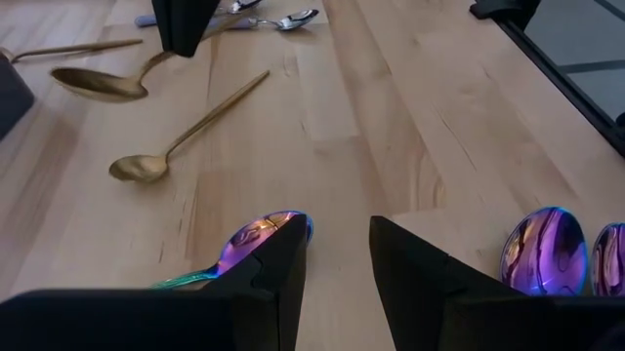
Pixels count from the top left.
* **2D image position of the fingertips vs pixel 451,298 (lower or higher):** higher
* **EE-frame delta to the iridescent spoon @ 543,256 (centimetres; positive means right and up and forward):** [12, -4, 5]
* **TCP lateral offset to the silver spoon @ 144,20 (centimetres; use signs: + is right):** -22
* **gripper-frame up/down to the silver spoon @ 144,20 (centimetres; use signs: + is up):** 11
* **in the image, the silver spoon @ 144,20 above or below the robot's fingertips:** above
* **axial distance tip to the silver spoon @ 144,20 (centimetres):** 33
